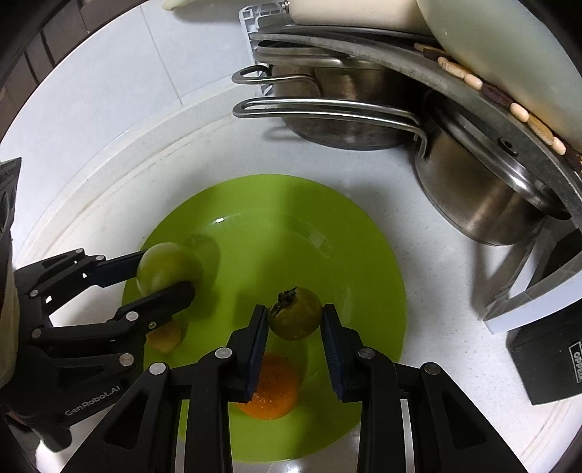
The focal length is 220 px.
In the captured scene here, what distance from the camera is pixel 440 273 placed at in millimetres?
148

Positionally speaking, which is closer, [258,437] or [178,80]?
[258,437]

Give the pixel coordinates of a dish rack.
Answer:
(364, 47)

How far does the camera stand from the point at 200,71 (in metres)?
0.229

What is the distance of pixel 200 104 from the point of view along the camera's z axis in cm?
26.3

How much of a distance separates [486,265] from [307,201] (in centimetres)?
17.0

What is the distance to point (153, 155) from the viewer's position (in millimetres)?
284

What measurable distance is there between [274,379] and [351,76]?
0.220m

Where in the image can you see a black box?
[546,360]

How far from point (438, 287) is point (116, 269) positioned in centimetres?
23.7

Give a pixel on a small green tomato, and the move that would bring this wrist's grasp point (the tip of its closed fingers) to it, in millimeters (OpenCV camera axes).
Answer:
[295, 316], offset (0, -5, -24)

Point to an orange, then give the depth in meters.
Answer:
(271, 391), 0.094 meters

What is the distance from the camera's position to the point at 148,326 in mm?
97

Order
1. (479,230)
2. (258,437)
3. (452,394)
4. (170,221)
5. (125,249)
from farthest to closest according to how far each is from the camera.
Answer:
(125,249) > (170,221) > (479,230) > (258,437) > (452,394)

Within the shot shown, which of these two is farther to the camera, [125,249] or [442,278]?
[125,249]

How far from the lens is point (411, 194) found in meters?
0.186

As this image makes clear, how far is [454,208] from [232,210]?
191mm

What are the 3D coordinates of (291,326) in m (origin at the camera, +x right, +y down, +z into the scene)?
(-0.001, 0.038, 0.106)

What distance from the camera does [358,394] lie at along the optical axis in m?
0.065

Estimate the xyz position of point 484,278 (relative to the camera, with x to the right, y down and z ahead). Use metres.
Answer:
(0.162, 0.024, 0.139)

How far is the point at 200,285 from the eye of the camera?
0.153 meters
